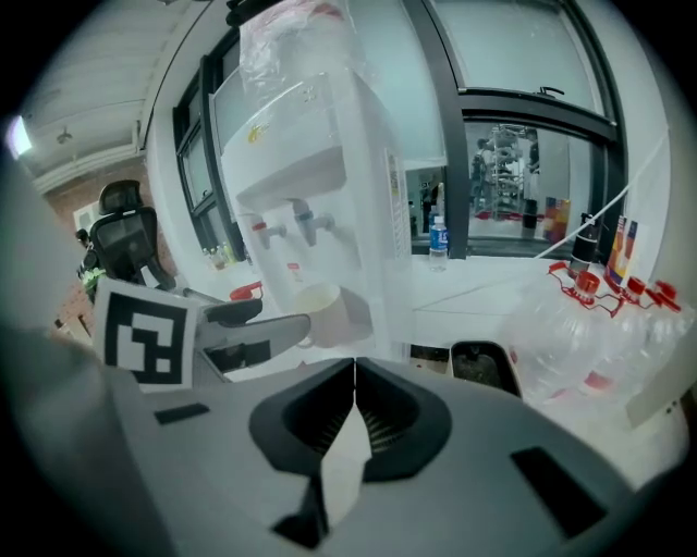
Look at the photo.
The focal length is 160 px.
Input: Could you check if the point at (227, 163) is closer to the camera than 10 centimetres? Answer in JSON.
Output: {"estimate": false}
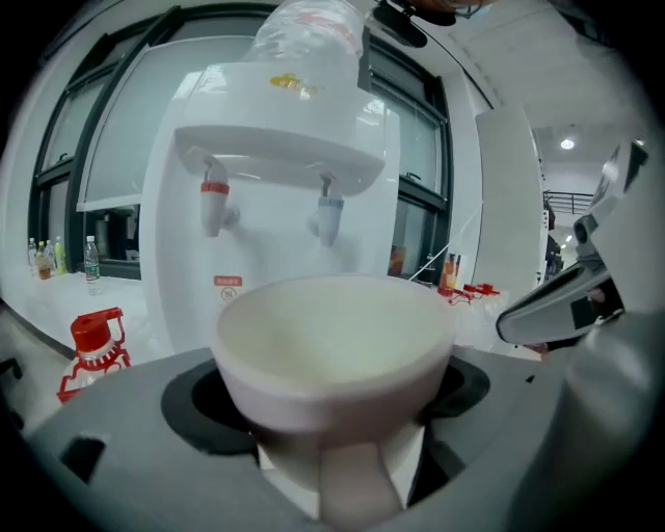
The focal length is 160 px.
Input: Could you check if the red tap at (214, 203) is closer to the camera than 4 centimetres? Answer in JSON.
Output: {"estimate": false}
